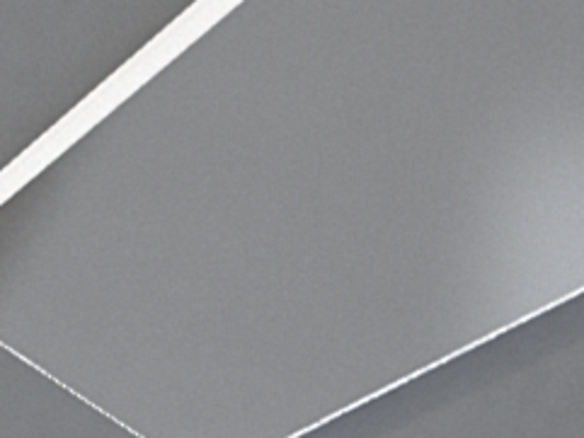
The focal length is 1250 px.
the surface at [519, 385] depth (from camera) (centimeters):
22.1
closer: the surface at [231, 337] or the phone at [425, 129]:
phone at [425, 129]
closer to camera (the surface at [582, 199] vs the surface at [139, 383]):
surface at [582, 199]
